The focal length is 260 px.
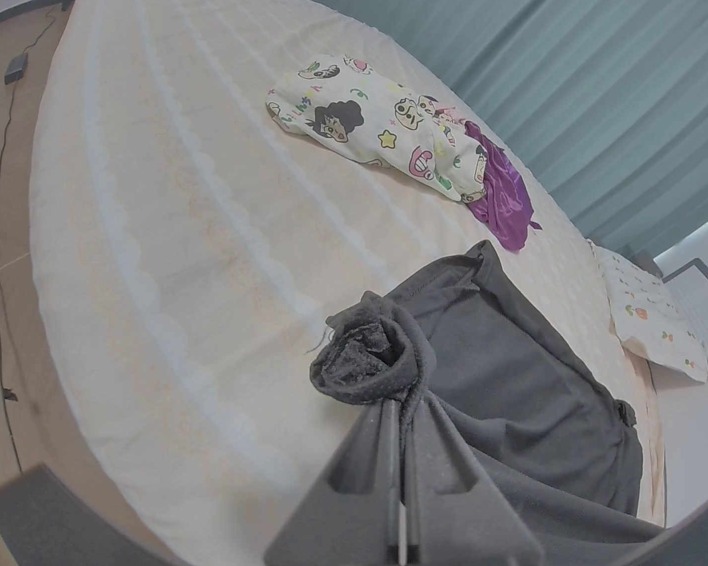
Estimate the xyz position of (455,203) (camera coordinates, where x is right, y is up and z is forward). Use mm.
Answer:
(147, 116, 347)

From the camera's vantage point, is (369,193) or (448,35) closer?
(369,193)

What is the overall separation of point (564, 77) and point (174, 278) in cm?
174.8

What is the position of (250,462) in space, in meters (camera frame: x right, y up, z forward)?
(-0.055, -0.090, 0.115)

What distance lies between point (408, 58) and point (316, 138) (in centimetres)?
114.2

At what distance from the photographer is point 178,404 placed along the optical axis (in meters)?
0.11

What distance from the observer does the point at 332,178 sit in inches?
9.66

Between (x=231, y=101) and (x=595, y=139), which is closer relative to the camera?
(x=231, y=101)

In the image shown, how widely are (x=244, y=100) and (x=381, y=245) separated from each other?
0.22 m

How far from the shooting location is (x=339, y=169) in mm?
257

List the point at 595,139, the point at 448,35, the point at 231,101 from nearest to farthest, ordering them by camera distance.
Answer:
the point at 231,101, the point at 595,139, the point at 448,35

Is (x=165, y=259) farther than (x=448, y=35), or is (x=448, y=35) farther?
(x=448, y=35)

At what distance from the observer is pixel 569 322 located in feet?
1.18

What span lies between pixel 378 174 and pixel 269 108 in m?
0.15

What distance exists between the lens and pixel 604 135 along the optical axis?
0.83 metres

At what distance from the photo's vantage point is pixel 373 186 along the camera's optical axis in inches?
10.61

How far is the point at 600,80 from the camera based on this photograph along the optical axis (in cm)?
69.9

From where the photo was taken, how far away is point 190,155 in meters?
0.18

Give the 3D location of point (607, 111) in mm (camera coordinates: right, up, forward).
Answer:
(1284, 888, 757)

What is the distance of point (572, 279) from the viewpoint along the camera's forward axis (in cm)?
48.4

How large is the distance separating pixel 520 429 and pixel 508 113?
1.63 m

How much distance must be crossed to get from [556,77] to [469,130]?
4.095 feet

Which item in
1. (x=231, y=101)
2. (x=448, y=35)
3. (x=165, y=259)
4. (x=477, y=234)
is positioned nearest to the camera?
(x=165, y=259)
